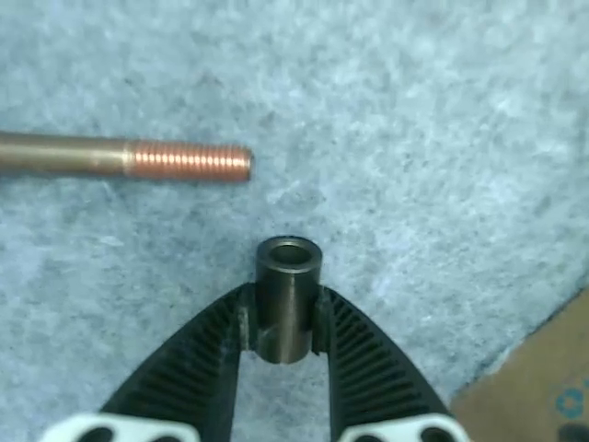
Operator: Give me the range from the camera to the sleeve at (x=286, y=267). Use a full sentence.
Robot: The image puts the sleeve at (x=286, y=267) at a depth of 10.5 cm.
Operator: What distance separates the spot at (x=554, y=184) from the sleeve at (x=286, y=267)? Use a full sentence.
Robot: The segment joining the spot at (x=554, y=184) and the sleeve at (x=286, y=267) has a length of 7.3 cm.
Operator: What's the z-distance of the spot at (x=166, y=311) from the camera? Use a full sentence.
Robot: In camera coordinates, the spot at (x=166, y=311) has a depth of 13.2 cm.
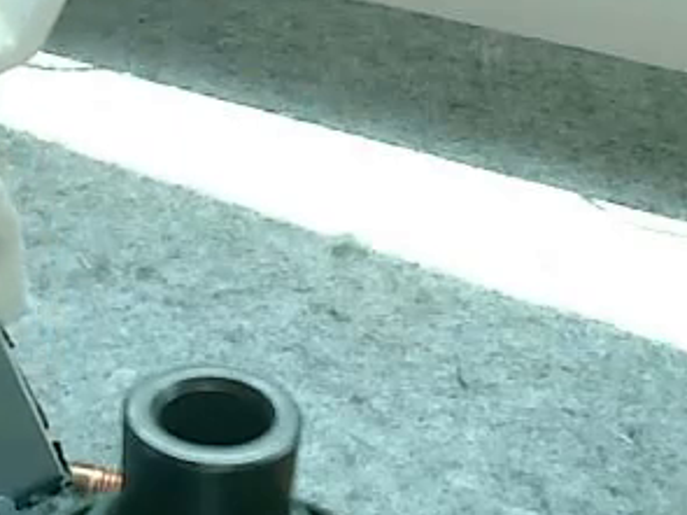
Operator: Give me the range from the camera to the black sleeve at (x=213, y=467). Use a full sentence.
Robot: The image puts the black sleeve at (x=213, y=467) at a depth of 10.6 cm.
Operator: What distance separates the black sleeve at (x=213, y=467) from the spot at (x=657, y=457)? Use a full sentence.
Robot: The segment joining the black sleeve at (x=213, y=467) and the spot at (x=657, y=457) has a length of 20.3 cm.
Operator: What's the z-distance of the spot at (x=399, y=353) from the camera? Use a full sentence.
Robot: In camera coordinates, the spot at (x=399, y=353) has a depth of 30.4 cm.
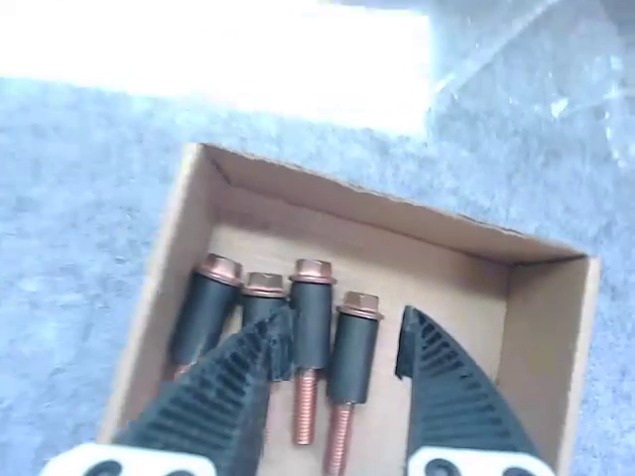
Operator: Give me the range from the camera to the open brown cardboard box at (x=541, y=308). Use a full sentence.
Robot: The image puts the open brown cardboard box at (x=541, y=308) at a depth of 18.6 cm.
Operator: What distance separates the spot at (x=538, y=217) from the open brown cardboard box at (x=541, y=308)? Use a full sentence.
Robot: The segment joining the spot at (x=538, y=217) and the open brown cardboard box at (x=541, y=308) has a length of 5.0 cm.
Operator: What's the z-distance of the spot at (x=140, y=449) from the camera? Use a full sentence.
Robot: In camera coordinates, the spot at (x=140, y=449) has a depth of 7.4 cm.
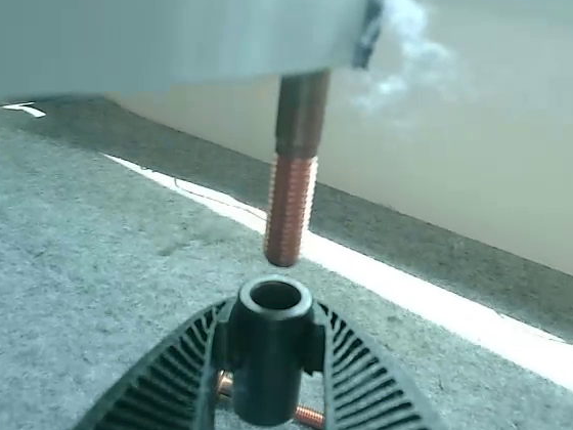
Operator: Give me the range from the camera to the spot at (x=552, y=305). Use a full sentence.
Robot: The image puts the spot at (x=552, y=305) at a depth of 38.6 cm.
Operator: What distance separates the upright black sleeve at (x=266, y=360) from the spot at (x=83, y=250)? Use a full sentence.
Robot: The segment joining the upright black sleeve at (x=266, y=360) and the spot at (x=83, y=250) has a length of 31.0 cm.
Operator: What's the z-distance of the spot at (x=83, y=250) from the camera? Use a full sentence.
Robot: In camera coordinates, the spot at (x=83, y=250) has a depth of 38.1 cm.
